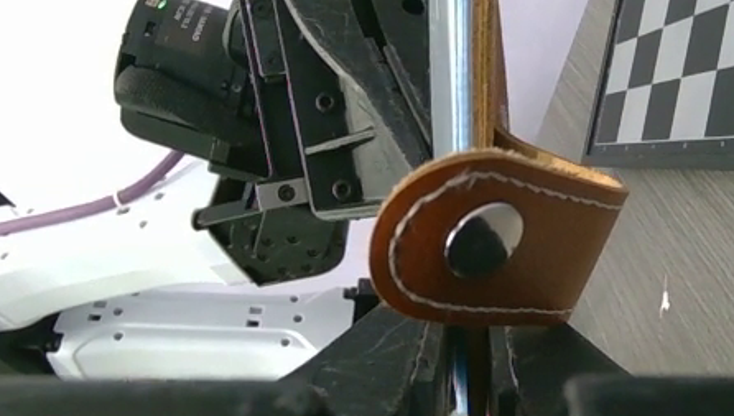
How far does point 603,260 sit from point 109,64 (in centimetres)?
51.2

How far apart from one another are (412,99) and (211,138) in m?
0.153

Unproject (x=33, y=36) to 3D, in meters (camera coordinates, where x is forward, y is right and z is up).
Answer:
(0.722, -0.309, 0.163)

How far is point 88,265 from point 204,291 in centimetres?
9.5

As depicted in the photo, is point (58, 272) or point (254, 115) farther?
point (58, 272)

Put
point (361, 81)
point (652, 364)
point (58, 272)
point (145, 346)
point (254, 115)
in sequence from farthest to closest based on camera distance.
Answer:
point (145, 346)
point (58, 272)
point (652, 364)
point (254, 115)
point (361, 81)

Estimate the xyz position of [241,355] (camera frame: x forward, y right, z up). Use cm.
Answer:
(48.9, -7.9, -9.7)

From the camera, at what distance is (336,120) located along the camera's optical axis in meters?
0.242

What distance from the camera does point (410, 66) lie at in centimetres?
20.5

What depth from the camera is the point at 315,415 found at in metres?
0.041

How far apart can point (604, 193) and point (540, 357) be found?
0.022 metres

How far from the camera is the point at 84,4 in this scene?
704 millimetres

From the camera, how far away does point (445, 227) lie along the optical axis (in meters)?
0.086

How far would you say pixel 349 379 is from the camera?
0.263 ft

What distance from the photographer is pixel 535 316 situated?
0.095 m

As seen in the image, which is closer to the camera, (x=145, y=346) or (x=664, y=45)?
(x=664, y=45)

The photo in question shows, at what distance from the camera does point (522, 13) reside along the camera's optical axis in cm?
68.3

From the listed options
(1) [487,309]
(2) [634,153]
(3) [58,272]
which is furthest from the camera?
(3) [58,272]

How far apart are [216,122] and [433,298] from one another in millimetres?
248

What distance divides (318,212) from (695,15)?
25.3cm

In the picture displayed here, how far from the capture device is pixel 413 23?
0.222m

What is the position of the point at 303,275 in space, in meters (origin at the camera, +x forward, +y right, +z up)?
(0.391, -0.032, -0.036)

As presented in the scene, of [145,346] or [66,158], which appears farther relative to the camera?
[66,158]
